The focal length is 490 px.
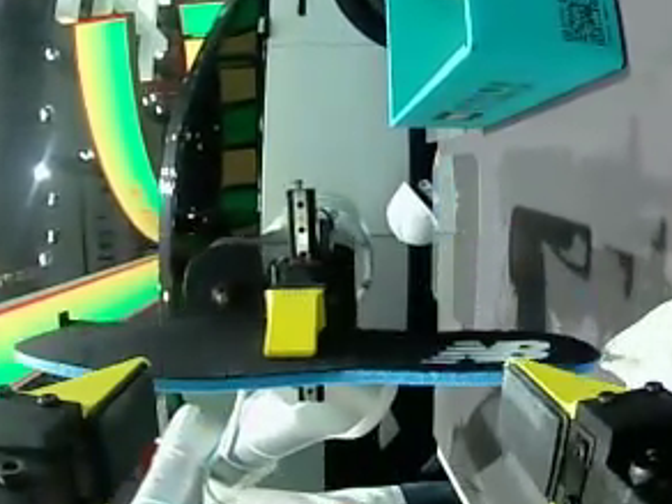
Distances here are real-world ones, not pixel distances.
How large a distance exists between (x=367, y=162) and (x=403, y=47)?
1954 mm

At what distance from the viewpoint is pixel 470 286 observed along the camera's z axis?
774mm

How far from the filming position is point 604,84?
1.178 ft

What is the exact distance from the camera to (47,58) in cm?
595.3

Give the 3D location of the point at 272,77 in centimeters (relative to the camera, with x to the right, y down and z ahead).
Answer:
(-34.8, -95.2, 253.1)

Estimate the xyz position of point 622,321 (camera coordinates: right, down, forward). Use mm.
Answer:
(237, 64, 354)

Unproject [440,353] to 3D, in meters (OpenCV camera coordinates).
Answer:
(0.045, 0.044, 0.205)

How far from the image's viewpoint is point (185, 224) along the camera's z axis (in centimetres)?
268.6

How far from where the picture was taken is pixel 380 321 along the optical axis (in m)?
2.746

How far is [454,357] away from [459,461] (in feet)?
2.433

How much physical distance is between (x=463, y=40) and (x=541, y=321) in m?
0.428

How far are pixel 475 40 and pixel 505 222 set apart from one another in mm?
348

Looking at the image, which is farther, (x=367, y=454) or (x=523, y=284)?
(x=367, y=454)

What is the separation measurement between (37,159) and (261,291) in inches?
291.37

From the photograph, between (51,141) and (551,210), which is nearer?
(551,210)

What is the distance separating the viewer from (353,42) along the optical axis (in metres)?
2.536

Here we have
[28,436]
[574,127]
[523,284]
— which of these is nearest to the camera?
[28,436]

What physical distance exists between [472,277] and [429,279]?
199.7 cm

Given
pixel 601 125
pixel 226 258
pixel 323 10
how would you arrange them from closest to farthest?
pixel 226 258
pixel 601 125
pixel 323 10

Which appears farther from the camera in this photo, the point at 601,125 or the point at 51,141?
the point at 51,141

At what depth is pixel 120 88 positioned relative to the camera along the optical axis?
6188 millimetres

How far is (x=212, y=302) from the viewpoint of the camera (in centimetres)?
31.1

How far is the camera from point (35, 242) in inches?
249.98
